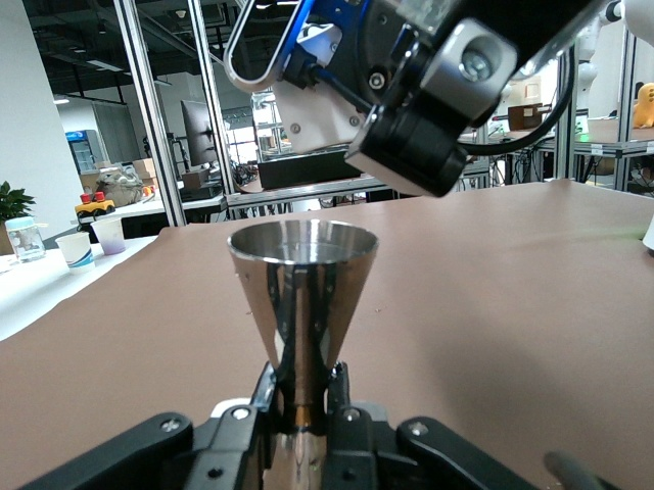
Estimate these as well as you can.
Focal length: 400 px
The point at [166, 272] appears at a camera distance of 0.791 m.
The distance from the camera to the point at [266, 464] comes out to 0.129 m.
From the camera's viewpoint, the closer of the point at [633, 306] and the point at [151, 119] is the point at [633, 306].
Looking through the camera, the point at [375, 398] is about 0.350 m away.
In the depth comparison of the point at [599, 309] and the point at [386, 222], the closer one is the point at [599, 309].
